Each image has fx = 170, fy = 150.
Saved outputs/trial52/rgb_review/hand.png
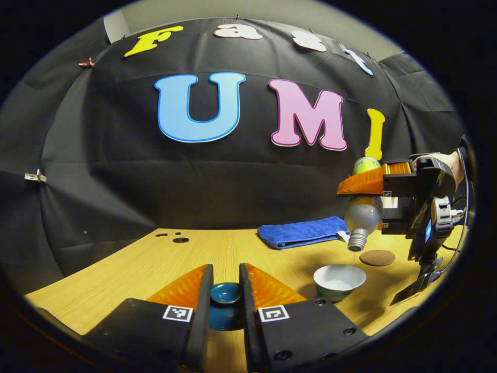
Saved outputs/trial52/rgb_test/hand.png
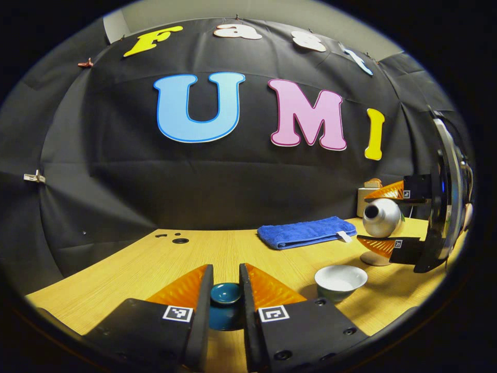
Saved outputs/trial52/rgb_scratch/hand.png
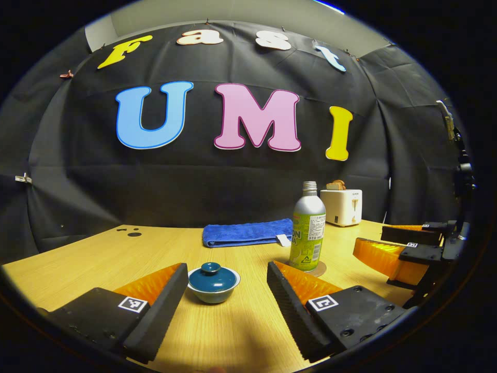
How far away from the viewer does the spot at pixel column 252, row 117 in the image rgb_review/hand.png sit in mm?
536mm

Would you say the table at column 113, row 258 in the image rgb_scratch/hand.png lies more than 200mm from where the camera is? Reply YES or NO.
YES

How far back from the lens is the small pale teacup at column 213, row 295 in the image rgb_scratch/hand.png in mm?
164mm

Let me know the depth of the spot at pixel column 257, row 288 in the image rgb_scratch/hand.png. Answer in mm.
230mm

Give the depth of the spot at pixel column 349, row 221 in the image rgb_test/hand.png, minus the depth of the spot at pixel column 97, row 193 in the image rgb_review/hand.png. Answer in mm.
261mm

